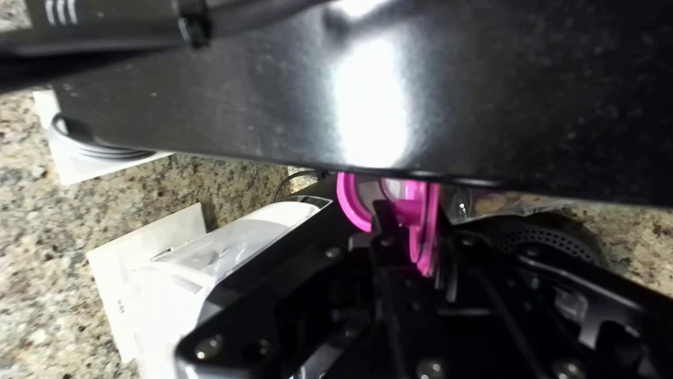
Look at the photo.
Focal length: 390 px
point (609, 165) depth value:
0.090 metres
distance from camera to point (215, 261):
0.219 metres
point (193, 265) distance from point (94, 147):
0.080 metres
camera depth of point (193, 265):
0.214 metres
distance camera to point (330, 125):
0.124 metres
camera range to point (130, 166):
0.332 metres
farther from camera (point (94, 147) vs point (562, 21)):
Point (94, 147)
